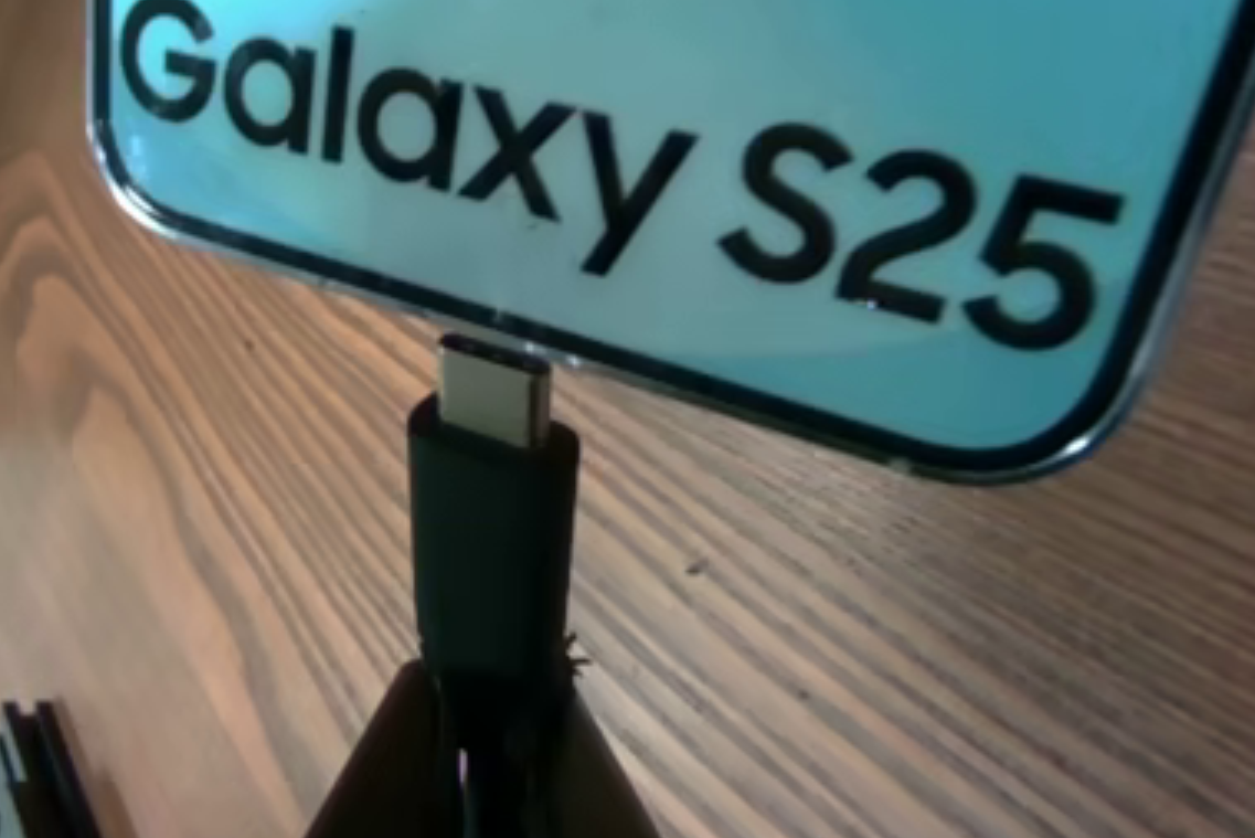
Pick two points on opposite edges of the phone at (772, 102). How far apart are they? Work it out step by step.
True span ~ 6.7 cm
Edges: (94, 102), (1253, 102)
Span in the image = 1253 - 94 = 1159 px
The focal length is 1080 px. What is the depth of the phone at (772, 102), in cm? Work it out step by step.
Distance = focal length * true span / span in the image = 1080 * 6.7 / 1159 = 6.2 cm
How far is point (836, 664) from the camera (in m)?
0.17
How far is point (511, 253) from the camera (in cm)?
6.4
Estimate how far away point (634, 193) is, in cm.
6.0
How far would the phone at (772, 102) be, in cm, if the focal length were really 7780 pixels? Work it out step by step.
Distance = focal length * true span / span in the image = 7780 * 6.7 / 1159 = 45.0 cm
